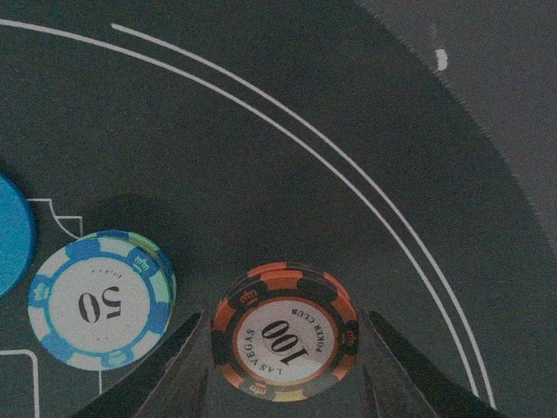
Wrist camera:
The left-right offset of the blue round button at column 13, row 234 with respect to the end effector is 8.4 centimetres to the left.
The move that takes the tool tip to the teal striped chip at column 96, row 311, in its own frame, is 5.6 centimetres to the left, 0.1 centimetres up and 0.5 centimetres forward.
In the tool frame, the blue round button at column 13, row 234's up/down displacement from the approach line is 2.0 centimetres up.
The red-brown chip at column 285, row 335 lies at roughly 9.0 centimetres from the camera.
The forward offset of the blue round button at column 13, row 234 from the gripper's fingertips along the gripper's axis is 1.8 centimetres.
